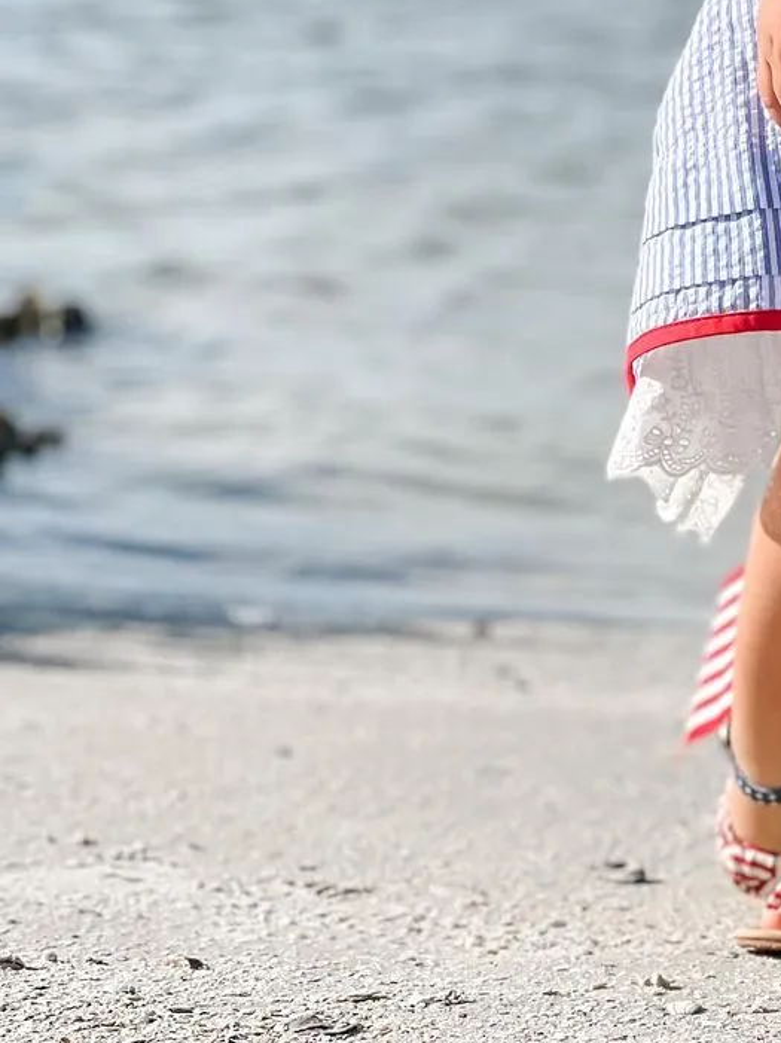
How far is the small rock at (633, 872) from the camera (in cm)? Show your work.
Endpoints: (603, 874), (654, 878)
True size ≈ 6.3 cm
Size in pixels = √((654 − 603)² + (878 − 874)²) = 51 px
Focal length ≈ 4980 px
Depth = focal length × true size / size in pixels = 4980 × 6.3 / 51 = 615.2 cm
